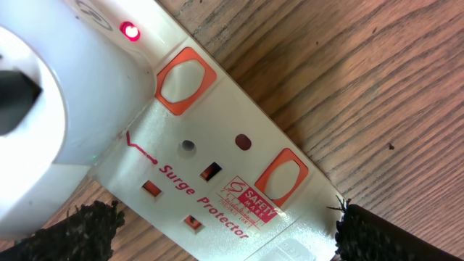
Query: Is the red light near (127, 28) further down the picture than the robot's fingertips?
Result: No.
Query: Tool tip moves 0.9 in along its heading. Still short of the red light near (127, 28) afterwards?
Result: No
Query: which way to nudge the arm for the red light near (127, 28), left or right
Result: Left, no doubt.
